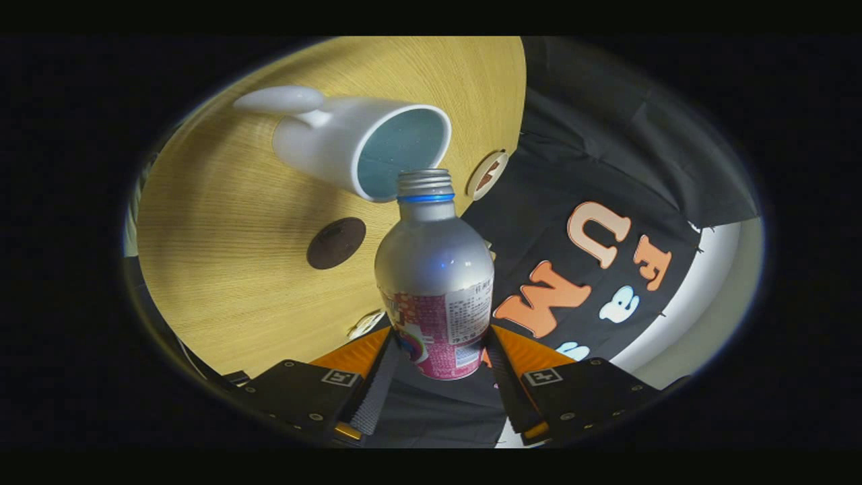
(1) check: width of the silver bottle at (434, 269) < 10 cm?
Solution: Yes.
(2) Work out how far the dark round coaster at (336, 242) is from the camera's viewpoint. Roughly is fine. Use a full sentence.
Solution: The camera is separated from the dark round coaster at (336, 242) by 28 cm.
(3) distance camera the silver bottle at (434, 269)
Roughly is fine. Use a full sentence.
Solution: Looking through the camera, the silver bottle at (434, 269) is about 10 cm away.
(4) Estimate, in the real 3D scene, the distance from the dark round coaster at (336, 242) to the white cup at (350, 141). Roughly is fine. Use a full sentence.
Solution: The dark round coaster at (336, 242) and the white cup at (350, 141) are 22 cm apart.
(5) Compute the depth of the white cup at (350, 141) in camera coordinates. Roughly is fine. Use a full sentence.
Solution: The distance between the lens and the white cup at (350, 141) is 10 cm.
